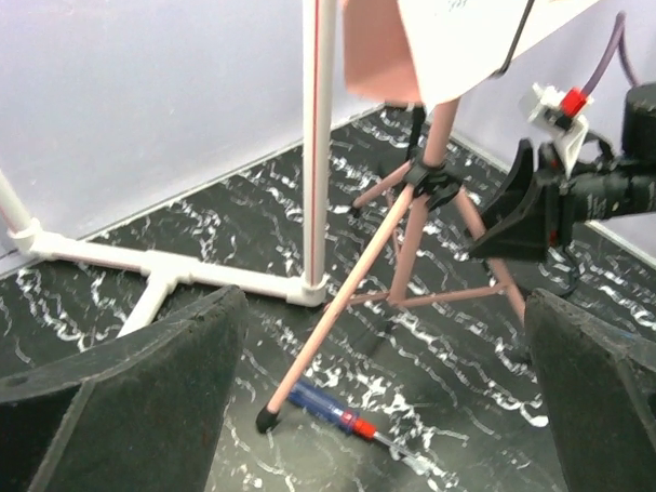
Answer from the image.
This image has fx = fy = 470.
Q1. Compute the distance from the fingertips to the paper @ (462, 8).
a) 0.232 metres
b) 0.846 metres
c) 0.121 metres
d) 0.443 metres
A1. c)

